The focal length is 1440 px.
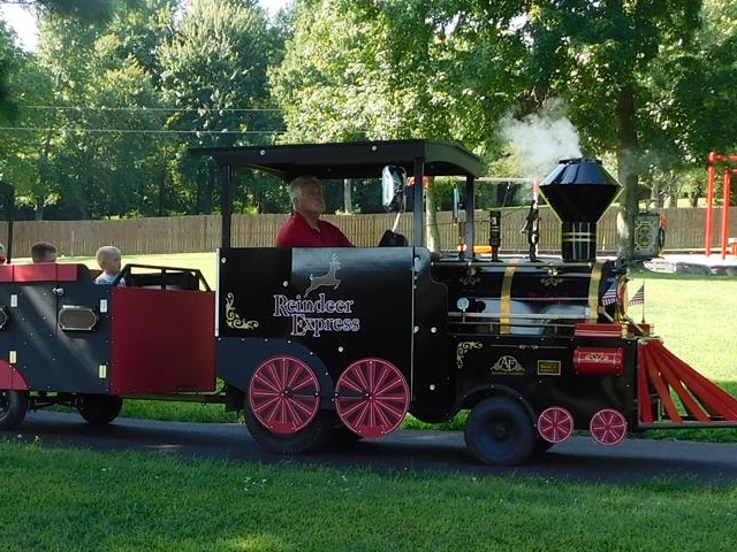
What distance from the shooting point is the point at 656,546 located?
21.0 feet

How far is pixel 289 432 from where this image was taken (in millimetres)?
9478

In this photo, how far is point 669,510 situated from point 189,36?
62405mm

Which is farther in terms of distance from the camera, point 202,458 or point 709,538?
point 202,458

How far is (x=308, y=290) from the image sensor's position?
937 centimetres

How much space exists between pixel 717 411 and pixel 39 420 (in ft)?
17.5

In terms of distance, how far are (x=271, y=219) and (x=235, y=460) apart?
137 feet

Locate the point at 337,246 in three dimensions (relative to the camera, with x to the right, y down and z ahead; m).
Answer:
(-0.20, -0.19, 9.39)

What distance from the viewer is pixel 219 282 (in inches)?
375

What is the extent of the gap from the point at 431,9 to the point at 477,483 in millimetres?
23998

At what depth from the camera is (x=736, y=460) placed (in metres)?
9.51

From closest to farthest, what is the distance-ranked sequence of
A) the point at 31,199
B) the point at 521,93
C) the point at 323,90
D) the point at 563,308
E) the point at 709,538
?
1. the point at 709,538
2. the point at 563,308
3. the point at 521,93
4. the point at 323,90
5. the point at 31,199

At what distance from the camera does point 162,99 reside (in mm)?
67580

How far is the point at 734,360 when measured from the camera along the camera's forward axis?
15.1 m

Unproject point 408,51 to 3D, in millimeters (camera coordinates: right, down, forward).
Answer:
(868, -4995, 32068)

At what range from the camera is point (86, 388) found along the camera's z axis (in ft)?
33.0

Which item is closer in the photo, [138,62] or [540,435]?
[540,435]

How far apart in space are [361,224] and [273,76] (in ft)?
148

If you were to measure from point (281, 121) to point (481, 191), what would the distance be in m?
23.7

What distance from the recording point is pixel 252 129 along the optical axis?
2550 inches

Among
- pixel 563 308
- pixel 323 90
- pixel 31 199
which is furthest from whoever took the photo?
pixel 31 199

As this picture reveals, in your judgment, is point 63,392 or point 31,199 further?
point 31,199

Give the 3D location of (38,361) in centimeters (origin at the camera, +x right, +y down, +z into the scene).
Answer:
(-238, 62, 1032)
